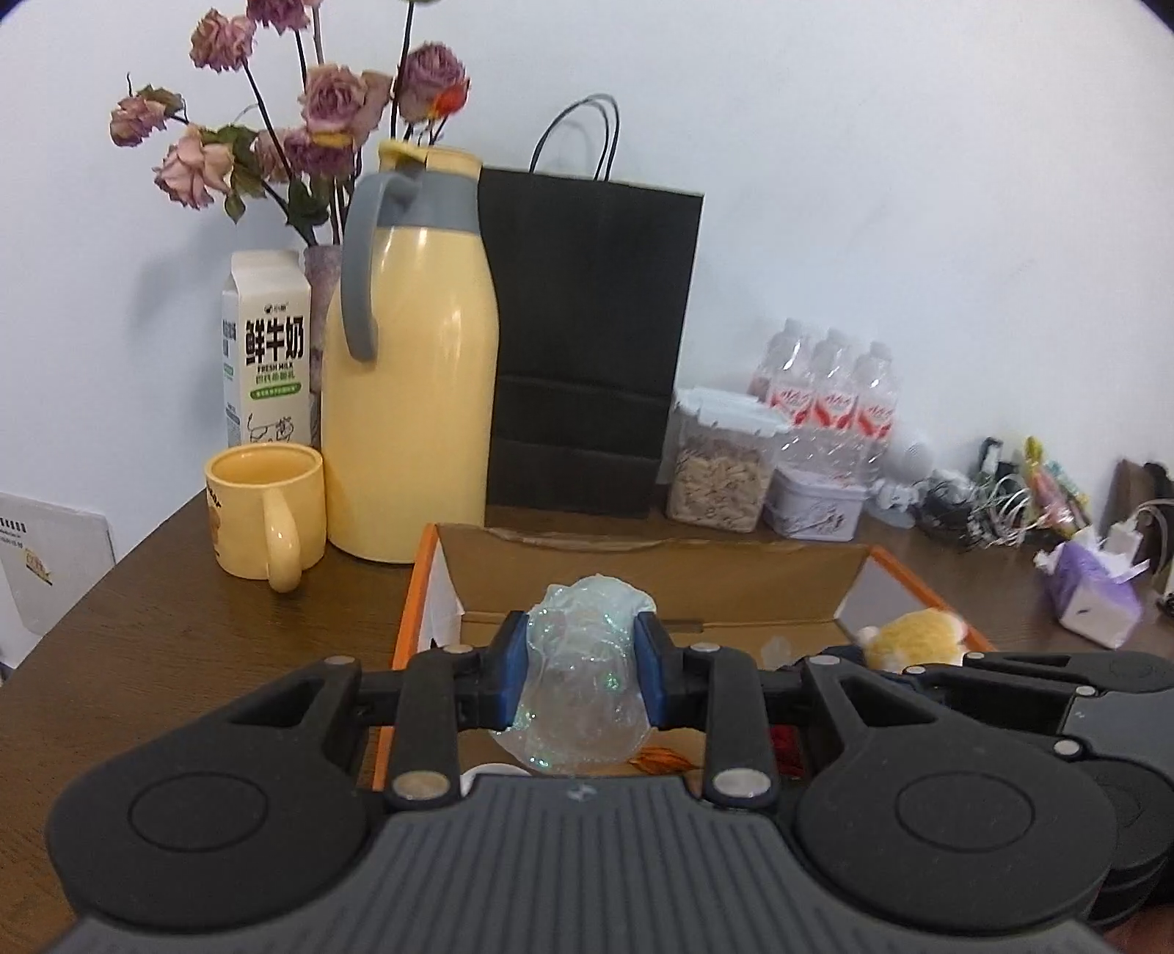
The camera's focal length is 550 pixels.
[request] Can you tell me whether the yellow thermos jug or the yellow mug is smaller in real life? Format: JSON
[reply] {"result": "yellow mug"}
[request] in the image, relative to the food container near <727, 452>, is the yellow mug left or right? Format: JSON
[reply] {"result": "left"}
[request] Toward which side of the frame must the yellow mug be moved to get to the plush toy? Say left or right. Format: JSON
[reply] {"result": "right"}
